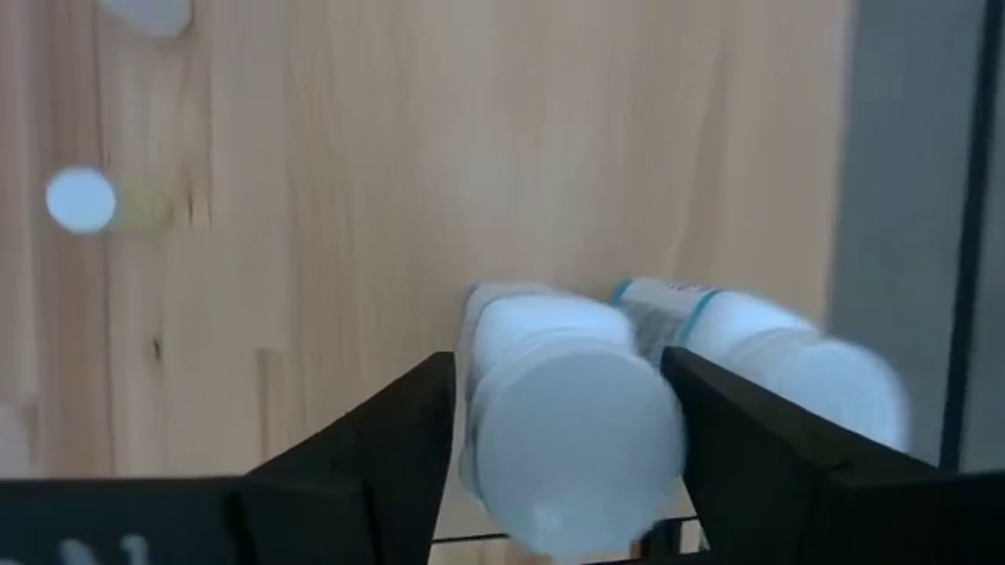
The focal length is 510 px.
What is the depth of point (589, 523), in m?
0.09
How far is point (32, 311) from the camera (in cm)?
26.7
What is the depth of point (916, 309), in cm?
133.7
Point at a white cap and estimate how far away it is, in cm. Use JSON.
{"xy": [82, 190], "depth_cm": 21.5}
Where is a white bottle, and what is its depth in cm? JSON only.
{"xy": [751, 336], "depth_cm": 11.4}
